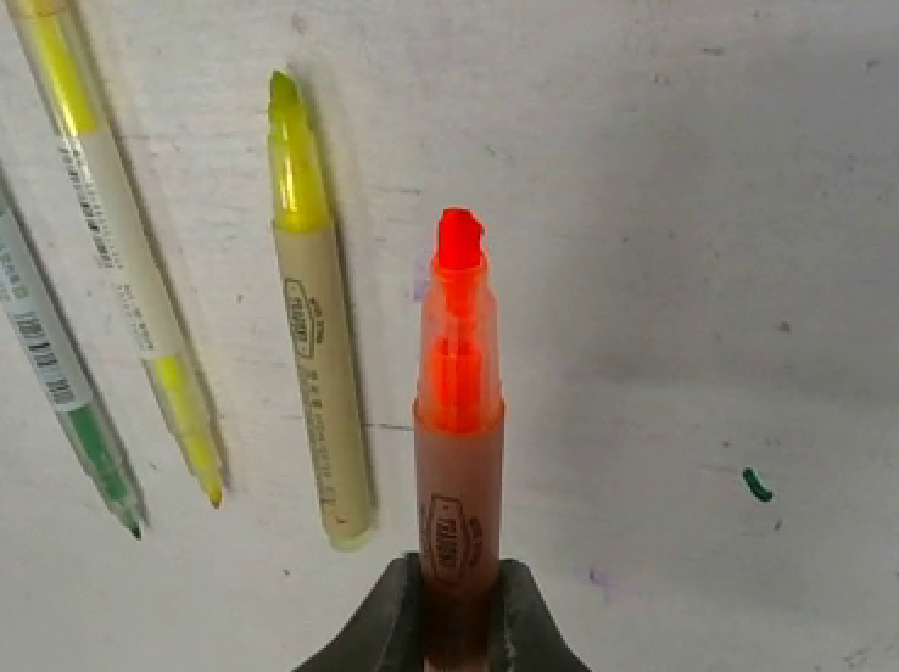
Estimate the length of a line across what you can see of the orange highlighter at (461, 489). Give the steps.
Real size ≈ 1.1 cm
Edges: (417, 489), (500, 489)
Size in the image = 500 − 417 = 83 px
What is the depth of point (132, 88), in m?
0.172
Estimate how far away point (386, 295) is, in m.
0.182
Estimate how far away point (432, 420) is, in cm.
11.6
